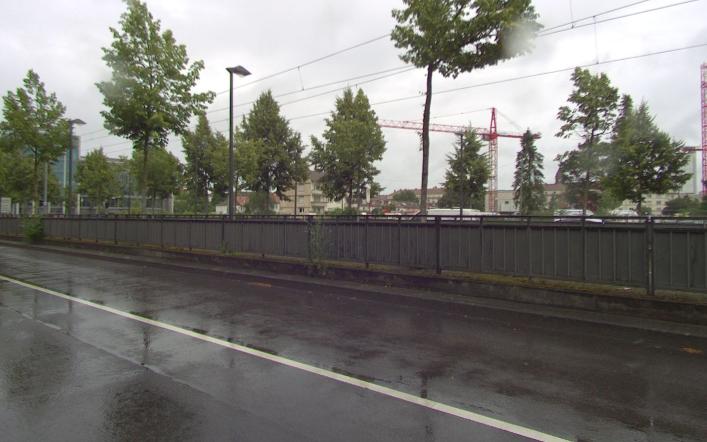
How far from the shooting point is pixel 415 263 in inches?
313

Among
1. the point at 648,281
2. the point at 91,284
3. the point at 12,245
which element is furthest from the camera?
the point at 12,245

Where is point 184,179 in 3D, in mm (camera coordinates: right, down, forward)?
(-17904, -4231, 48658)

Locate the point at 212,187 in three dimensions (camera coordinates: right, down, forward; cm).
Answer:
(-1568, -361, 5128)

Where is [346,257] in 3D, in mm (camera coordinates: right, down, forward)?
(-141, 669, 8906)

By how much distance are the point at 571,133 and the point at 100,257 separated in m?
16.8

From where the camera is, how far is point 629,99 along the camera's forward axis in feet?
54.4

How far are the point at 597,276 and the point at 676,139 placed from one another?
24.3 metres

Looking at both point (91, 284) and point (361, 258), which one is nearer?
point (361, 258)

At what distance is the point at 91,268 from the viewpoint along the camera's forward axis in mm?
15884

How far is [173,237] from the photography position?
12.5m

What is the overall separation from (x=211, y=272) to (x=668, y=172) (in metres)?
25.8

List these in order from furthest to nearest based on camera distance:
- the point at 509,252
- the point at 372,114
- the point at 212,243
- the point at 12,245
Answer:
the point at 372,114, the point at 12,245, the point at 212,243, the point at 509,252

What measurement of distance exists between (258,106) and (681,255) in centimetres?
4139

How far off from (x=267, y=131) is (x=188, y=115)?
1170 inches

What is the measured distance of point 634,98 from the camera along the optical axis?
16.6m

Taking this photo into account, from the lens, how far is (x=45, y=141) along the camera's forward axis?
20627 mm

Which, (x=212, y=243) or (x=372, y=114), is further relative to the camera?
(x=372, y=114)

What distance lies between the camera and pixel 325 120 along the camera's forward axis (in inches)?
1451

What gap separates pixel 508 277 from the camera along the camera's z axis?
7.28 m

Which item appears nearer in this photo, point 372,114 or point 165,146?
point 165,146

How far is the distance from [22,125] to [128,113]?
9.27 meters

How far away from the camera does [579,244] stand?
654cm
